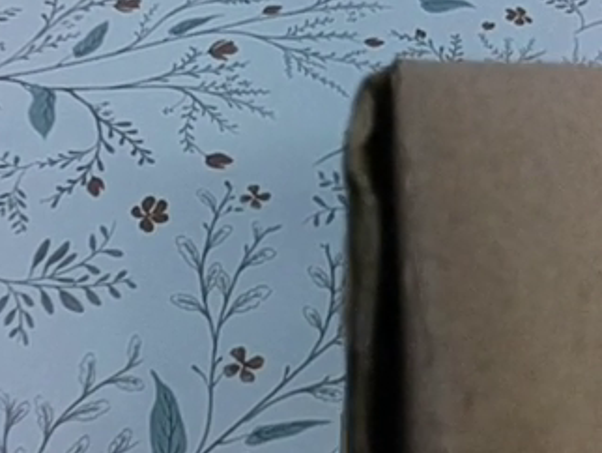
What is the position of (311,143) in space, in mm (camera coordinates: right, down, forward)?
(5, -38, 291)

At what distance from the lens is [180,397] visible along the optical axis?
22.5 centimetres

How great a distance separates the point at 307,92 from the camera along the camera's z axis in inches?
12.10

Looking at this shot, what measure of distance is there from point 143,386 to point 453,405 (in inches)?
8.24

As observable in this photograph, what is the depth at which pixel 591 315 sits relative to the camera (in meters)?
0.039

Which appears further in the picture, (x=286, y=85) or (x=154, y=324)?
(x=286, y=85)

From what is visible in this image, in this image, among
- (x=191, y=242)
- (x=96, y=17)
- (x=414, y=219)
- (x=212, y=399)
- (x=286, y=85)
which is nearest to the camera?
(x=414, y=219)

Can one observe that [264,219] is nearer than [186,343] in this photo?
No

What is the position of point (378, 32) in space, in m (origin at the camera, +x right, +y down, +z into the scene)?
(0.041, -0.105, 0.333)

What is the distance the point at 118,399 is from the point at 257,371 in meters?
0.053

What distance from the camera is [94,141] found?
0.291 meters

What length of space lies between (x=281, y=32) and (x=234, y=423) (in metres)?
0.207

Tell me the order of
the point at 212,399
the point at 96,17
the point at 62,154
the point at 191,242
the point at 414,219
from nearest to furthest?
1. the point at 414,219
2. the point at 212,399
3. the point at 191,242
4. the point at 62,154
5. the point at 96,17

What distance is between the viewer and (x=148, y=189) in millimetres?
276

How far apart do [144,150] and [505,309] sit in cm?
26.6

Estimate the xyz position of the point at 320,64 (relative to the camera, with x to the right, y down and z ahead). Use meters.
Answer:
(0.009, -0.083, 0.319)

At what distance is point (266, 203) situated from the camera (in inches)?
10.70

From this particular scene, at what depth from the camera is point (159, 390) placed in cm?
22.7

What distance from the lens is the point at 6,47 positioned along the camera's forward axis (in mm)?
330

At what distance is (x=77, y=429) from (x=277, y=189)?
129mm

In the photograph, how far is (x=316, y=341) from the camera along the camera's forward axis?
0.238 metres

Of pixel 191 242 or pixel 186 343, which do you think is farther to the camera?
pixel 191 242

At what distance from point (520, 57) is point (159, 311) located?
0.754 ft
